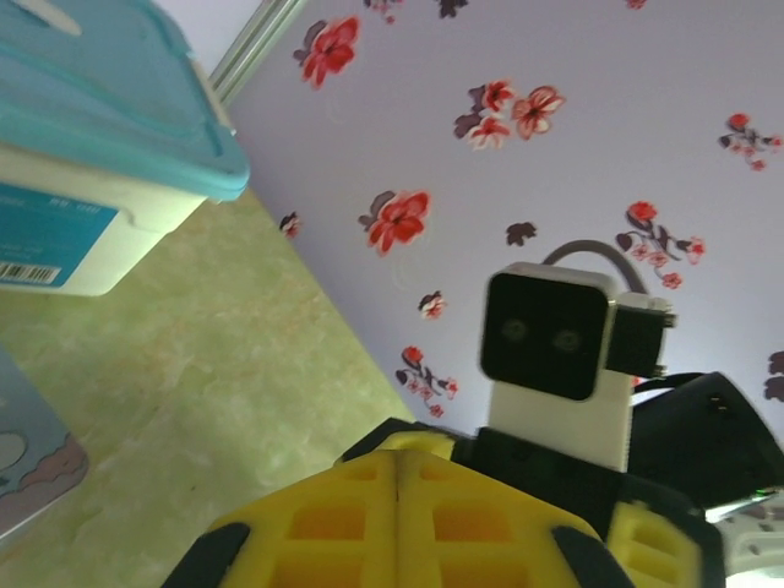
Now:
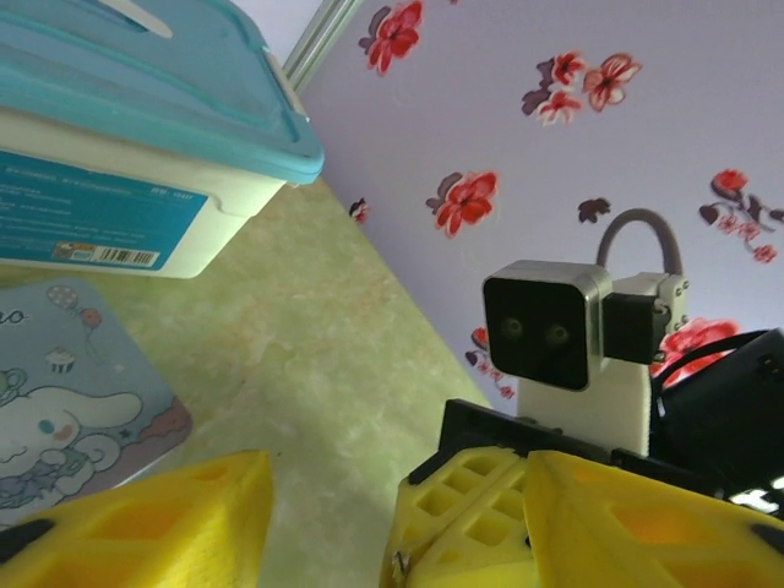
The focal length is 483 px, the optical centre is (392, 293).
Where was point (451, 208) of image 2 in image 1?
[383, 226]
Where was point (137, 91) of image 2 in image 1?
[32, 92]
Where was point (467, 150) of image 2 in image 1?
[400, 169]
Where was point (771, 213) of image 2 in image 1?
[677, 243]
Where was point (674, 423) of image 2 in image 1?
moved
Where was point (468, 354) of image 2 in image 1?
[398, 373]
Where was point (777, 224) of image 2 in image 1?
[683, 254]
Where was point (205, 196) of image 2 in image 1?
[114, 209]
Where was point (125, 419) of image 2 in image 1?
[4, 464]
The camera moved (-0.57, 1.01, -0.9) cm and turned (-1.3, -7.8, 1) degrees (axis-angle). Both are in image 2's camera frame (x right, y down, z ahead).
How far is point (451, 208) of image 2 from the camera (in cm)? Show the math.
Match in image 1: (383, 226)
Lens distortion: small
Corrected for the turn = (383, 226) rotated by (1.3, 7.8, -1) degrees = (448, 214)
Shift in y = 214 - 208 = 6 px, too small to triangulate
Estimated depth ≈ 73.9 cm
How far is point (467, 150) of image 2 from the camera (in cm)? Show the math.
Match in image 1: (400, 169)
Lens distortion: small
Corrected for the turn = (400, 169) rotated by (1.3, 7.8, -1) degrees = (464, 155)
Shift in y = 155 - 150 = 5 px, too small to triangulate
Estimated depth ≈ 71.0 cm
